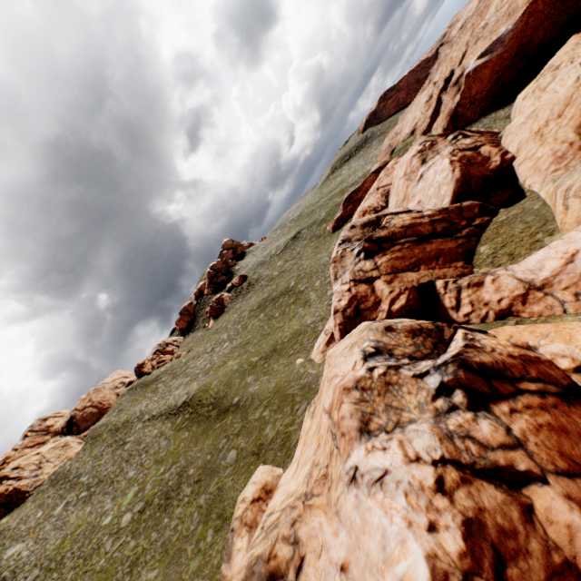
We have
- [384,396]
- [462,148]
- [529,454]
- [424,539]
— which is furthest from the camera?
[462,148]

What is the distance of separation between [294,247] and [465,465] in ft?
177

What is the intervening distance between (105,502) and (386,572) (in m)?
36.4

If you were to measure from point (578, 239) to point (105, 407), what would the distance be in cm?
6866

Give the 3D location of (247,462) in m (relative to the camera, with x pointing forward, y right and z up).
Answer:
(23.92, -3.55, -14.17)

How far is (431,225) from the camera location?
25.0 meters

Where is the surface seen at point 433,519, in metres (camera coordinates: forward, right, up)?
(8.20, 4.04, -6.47)

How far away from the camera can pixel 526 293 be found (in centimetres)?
1662

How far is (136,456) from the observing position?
1420 inches

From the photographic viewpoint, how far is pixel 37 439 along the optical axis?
65.0 metres

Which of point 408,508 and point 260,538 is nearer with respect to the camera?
point 408,508

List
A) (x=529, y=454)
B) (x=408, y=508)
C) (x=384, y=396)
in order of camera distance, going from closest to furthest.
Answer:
(x=408, y=508)
(x=529, y=454)
(x=384, y=396)

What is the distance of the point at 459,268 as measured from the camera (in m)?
22.0

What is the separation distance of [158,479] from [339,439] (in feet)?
84.9

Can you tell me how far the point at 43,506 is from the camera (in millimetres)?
38719

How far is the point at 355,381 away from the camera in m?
13.8

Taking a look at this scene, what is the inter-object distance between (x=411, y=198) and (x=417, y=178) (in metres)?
2.18

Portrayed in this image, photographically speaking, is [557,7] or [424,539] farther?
[557,7]

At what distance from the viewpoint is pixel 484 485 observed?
8867 millimetres

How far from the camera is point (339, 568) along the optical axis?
10.8m

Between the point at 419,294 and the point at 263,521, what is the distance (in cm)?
1771

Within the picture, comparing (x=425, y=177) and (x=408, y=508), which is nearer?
(x=408, y=508)

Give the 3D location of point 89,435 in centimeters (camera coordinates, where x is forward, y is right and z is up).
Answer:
(5050, -3496, -2517)
